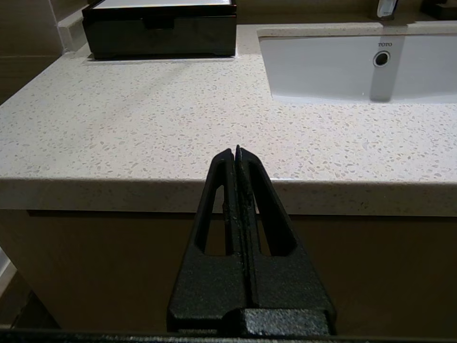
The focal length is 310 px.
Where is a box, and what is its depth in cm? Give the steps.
Position in the image: (159, 34)
Endpoints: (84, 30), (236, 30)
Size in the image = 236 - 84 = 152 px
Physical size ≈ 21.3 cm
Distance from the camera = focal length · physical size / size in the image = 310 · 21.3 / 152 = 43.4 cm
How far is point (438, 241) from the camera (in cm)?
28.1
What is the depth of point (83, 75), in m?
0.416
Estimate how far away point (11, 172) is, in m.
0.264
